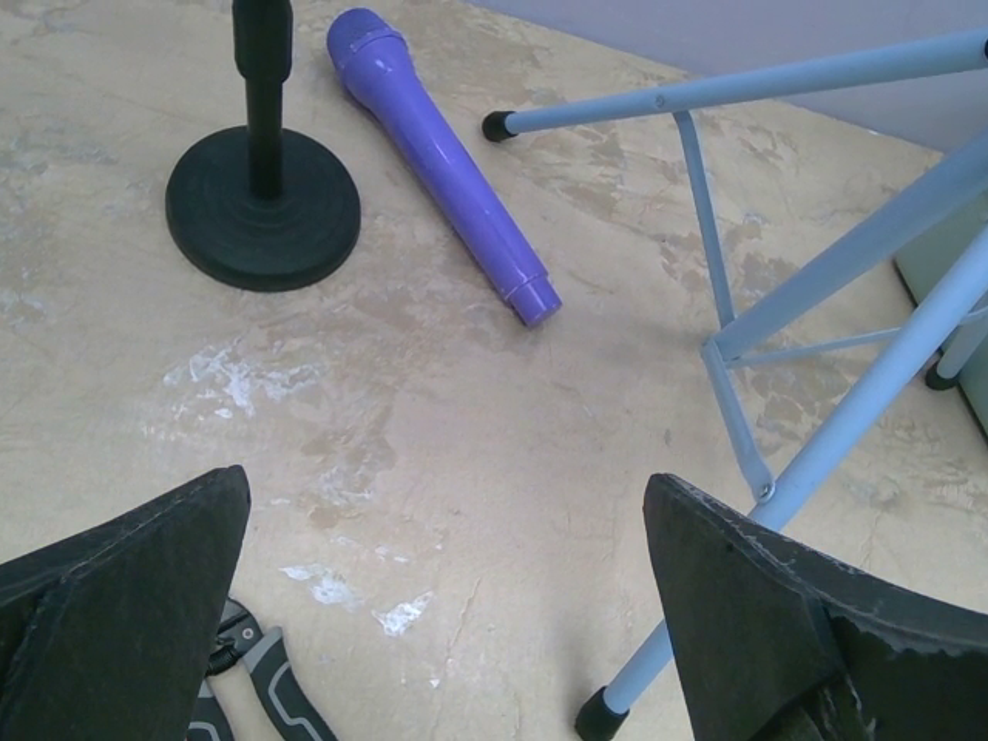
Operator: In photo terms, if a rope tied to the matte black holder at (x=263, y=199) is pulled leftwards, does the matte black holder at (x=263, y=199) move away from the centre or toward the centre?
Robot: Away from the centre
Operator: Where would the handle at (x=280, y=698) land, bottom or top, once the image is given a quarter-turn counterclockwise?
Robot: Bottom
